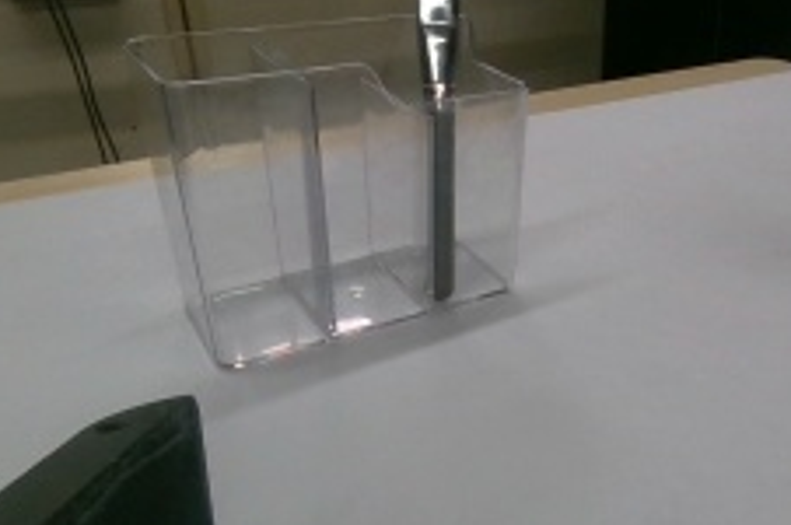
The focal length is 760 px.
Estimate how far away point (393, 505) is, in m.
0.224
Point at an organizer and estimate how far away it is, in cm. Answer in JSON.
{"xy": [288, 103], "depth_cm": 23.1}
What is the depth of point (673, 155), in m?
0.465
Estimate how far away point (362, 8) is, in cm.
152.3
